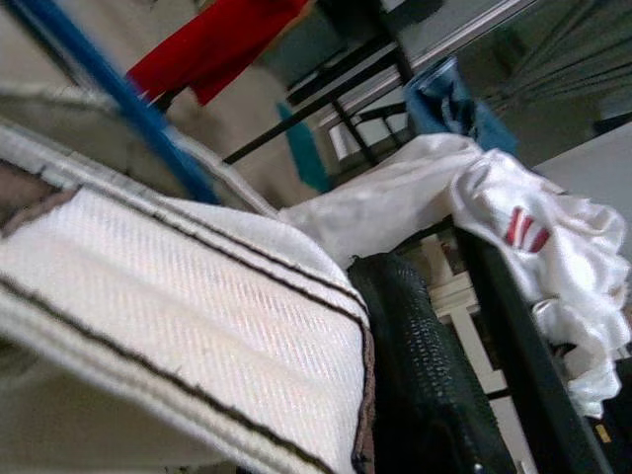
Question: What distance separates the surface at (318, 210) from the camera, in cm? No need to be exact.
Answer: 47 cm.

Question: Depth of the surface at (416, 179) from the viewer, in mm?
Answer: 443 mm.

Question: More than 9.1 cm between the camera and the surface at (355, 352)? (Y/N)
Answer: N.

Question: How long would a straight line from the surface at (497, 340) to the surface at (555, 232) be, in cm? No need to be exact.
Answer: 13 cm.

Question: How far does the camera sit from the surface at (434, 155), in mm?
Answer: 479 mm.

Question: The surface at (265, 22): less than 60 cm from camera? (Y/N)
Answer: N.

